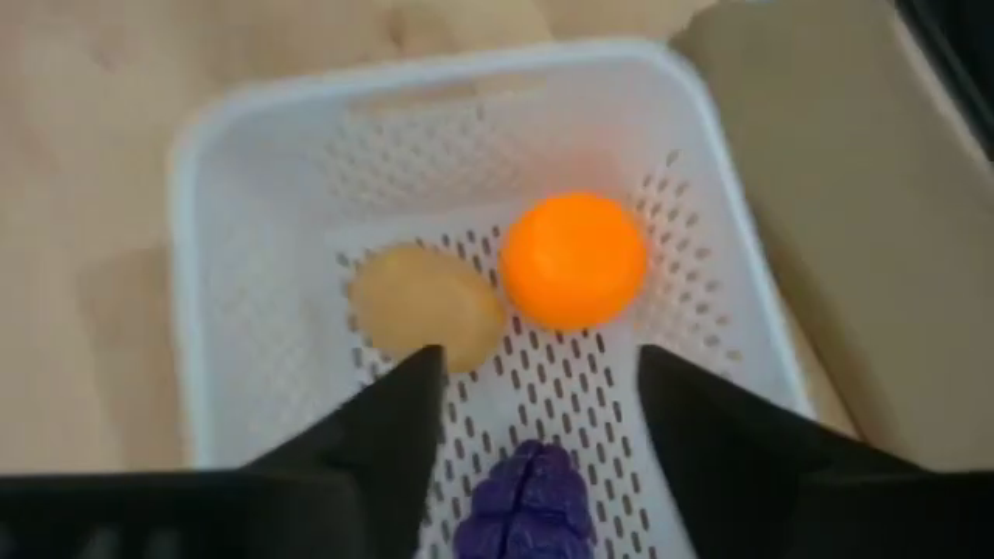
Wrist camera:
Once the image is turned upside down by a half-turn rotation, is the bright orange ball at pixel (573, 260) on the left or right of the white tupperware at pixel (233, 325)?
Left
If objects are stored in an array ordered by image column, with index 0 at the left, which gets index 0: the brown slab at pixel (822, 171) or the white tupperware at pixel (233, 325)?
The white tupperware
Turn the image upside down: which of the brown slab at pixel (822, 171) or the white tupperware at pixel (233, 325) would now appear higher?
The white tupperware
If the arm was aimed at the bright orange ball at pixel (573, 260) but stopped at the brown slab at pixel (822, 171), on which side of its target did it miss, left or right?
Right
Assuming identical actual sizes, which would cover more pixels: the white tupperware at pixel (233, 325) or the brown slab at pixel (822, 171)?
The white tupperware
